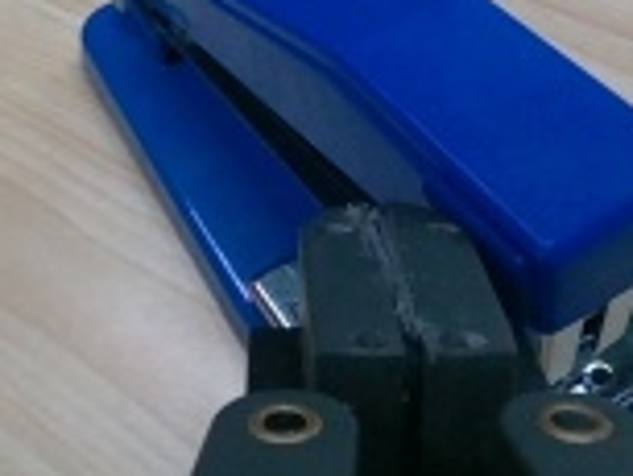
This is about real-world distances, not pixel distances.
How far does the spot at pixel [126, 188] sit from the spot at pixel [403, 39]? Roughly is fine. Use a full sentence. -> The actual distance between the spot at pixel [403, 39] and the spot at pixel [126, 188] is close to 0.08 m.
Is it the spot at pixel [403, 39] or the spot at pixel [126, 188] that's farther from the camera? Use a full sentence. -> Between the spot at pixel [403, 39] and the spot at pixel [126, 188], the more distant from the lens is the spot at pixel [126, 188].
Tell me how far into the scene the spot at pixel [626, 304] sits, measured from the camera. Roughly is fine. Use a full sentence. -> From where the picture was taken, the spot at pixel [626, 304] is about 0.11 m away.
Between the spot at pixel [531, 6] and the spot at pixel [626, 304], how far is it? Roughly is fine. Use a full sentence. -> Measured point to point, the spot at pixel [626, 304] and the spot at pixel [531, 6] are 0.10 m apart.
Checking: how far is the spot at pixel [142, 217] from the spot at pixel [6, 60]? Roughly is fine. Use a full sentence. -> The estimated distance from the spot at pixel [6, 60] to the spot at pixel [142, 217] is 0.06 m.
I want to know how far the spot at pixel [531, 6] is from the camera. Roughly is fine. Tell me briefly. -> The spot at pixel [531, 6] sits 0.20 m from the camera.
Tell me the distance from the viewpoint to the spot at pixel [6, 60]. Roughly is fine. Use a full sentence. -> The spot at pixel [6, 60] lies at roughly 0.20 m from the camera.
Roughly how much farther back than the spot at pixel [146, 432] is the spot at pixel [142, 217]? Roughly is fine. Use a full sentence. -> Behind the spot at pixel [146, 432], at a greater camera distance, sits the spot at pixel [142, 217], by 0.03 m.
